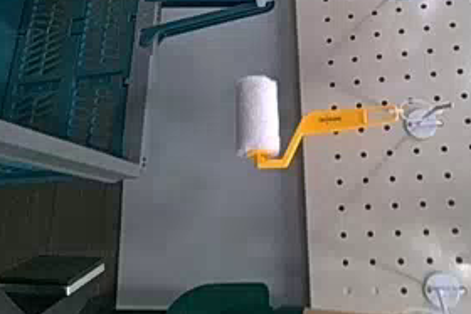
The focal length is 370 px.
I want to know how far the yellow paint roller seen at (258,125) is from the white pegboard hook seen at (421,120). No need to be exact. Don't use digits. nineteen centimetres
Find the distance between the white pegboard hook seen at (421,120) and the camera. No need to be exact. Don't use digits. forty centimetres
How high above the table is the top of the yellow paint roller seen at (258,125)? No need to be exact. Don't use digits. thirteen centimetres
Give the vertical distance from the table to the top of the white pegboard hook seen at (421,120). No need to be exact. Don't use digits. four centimetres
